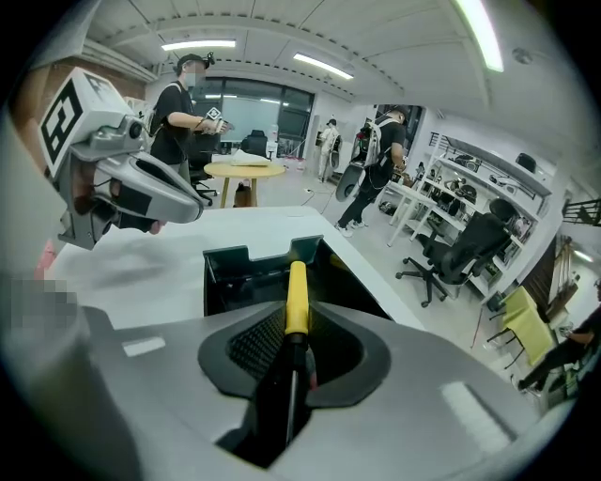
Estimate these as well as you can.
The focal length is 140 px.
Question: Which is the far one, the spot at (283, 224) or the spot at (377, 261)?
Answer: Probably the spot at (377, 261).

Question: the depth at the spot at (315, 130)?
Answer: 342.4 cm, roughly.

Question: So how far away from us is the spot at (372, 152) in this picture?
Answer: 114.1 cm.

Question: Identify the one closer to the camera: the spot at (409, 264) or the spot at (245, 162).
Answer: The spot at (245, 162) is the nearer one.

Question: Could you tell me how far apart the spot at (409, 264) and the spot at (245, 162) really are?
Answer: Approximately 210.5 cm.

Question: Are the camera and the spot at (395, 137) separated by more than 50 cm?
Answer: yes

Question: I'd like to know the distance between the spot at (395, 137) and the spot at (372, 152).
Answer: Looks like 28.1 cm.

